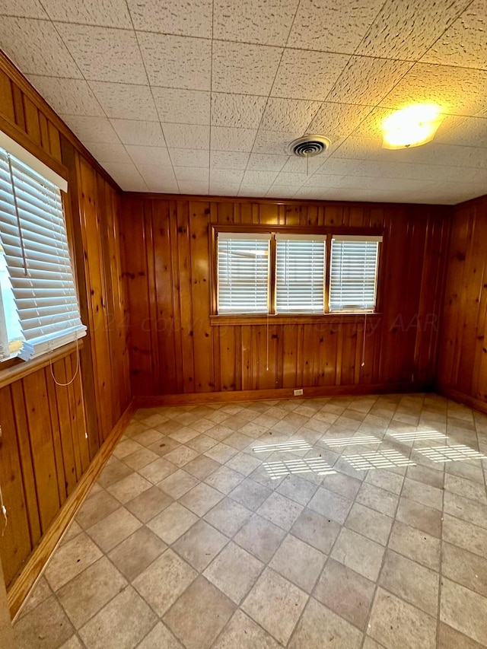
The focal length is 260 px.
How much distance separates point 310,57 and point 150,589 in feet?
8.13

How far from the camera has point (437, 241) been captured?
10.8 feet

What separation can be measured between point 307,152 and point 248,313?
5.58 feet

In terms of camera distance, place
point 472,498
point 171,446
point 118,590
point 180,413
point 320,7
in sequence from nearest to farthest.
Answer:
point 320,7 → point 118,590 → point 472,498 → point 171,446 → point 180,413

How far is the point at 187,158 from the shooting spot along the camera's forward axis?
2061mm

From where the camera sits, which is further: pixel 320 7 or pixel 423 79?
pixel 423 79

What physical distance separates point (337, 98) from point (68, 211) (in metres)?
1.77

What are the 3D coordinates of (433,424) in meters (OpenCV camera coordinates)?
(1.95, 1.03, 2.68)

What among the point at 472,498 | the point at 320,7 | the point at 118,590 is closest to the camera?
the point at 320,7

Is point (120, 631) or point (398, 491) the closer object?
point (120, 631)

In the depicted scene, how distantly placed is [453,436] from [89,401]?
3217 mm

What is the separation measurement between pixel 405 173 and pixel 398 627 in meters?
2.97

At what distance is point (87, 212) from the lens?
2.02 m

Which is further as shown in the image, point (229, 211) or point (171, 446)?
point (229, 211)

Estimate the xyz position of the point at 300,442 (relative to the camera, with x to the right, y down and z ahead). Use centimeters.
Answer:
(51, 107, 237)

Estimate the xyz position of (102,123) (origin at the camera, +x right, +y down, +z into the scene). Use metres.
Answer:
(-0.87, -1.24, 1.61)

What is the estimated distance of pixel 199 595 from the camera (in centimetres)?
117

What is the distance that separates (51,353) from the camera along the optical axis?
1.48m

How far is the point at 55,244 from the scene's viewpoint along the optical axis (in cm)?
154

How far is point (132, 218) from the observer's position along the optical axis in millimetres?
2834

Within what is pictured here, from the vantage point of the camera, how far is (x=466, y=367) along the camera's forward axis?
3.13 meters

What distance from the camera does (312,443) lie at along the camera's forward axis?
2.36m

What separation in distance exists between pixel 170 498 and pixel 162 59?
238cm
